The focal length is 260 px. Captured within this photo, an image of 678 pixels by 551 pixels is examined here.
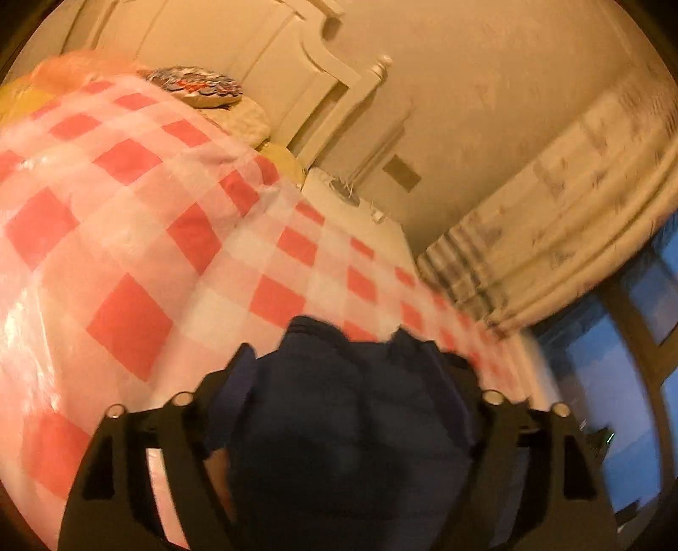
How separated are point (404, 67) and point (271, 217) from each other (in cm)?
92.0

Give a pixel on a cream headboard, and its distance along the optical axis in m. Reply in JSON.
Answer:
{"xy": [271, 63], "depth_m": 0.717}

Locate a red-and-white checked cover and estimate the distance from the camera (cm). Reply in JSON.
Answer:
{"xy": [140, 237], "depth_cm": 15.7}

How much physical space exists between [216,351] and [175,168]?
0.183 meters

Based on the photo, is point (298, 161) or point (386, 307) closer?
point (386, 307)

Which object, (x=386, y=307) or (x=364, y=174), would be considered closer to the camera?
(x=386, y=307)

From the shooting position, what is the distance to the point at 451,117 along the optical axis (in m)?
0.879

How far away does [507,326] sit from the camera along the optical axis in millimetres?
675

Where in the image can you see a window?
(627,360)

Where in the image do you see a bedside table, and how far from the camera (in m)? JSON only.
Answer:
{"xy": [351, 207], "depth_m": 0.989}

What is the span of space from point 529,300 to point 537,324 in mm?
519

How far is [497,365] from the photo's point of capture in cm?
58.2

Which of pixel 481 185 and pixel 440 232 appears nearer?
pixel 481 185

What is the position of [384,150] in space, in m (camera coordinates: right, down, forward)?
(0.198, -0.546, 1.007)

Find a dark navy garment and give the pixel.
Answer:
(339, 424)

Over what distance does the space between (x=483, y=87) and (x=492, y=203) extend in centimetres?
52.7

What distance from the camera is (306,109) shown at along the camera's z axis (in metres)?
0.850

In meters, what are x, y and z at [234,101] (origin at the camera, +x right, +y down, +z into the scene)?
(-0.342, -0.589, 0.668)

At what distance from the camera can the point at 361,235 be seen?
34.63 inches

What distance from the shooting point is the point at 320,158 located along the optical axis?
103.0 cm

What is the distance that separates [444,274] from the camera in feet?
3.282

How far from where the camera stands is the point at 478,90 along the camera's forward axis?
2.535 ft
